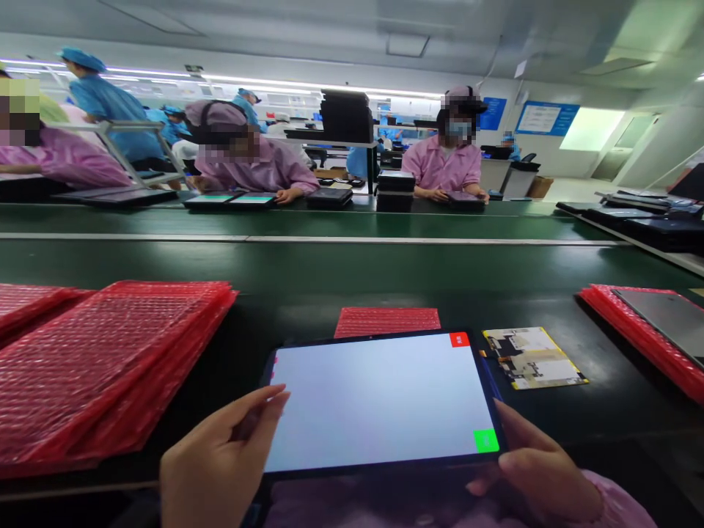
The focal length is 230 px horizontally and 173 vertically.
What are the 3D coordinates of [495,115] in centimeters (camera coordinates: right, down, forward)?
(318.2, -445.0, 465.4)

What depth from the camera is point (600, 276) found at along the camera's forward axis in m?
0.816

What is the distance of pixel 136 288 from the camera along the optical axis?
498 mm

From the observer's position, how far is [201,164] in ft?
4.390

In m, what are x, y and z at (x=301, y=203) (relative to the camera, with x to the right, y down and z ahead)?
(-0.206, -0.349, 1.096)

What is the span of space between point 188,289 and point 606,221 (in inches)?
56.02

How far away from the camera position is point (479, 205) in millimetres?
1042

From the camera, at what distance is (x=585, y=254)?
2.729 ft

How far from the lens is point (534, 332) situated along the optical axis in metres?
0.384

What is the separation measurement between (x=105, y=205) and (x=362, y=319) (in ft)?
5.054

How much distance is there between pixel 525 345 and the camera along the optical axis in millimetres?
362

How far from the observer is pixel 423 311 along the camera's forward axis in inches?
18.30

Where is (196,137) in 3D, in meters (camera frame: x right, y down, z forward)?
(-0.548, -0.613, 1.006)

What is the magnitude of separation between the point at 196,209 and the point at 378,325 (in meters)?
1.070

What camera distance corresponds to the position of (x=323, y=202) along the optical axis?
3.462 ft

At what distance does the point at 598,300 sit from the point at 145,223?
5.199ft

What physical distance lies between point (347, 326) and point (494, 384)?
10.67 inches
